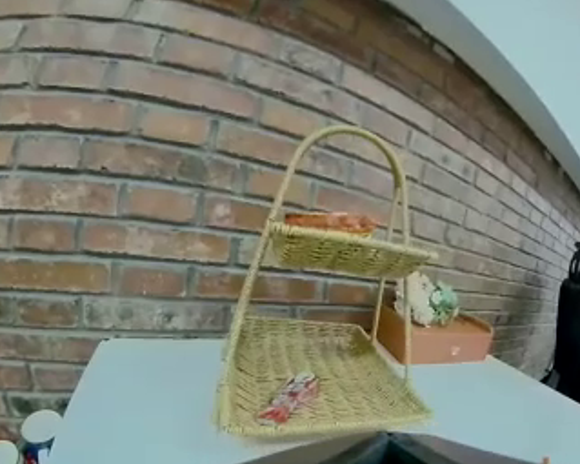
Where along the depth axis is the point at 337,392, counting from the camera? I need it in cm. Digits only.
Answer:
31.3
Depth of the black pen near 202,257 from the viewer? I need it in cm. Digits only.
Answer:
Not found.
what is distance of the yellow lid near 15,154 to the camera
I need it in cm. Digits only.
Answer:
Can't see any yellow lid.
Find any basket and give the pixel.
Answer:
322,332
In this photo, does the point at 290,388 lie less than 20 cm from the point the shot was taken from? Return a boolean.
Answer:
False
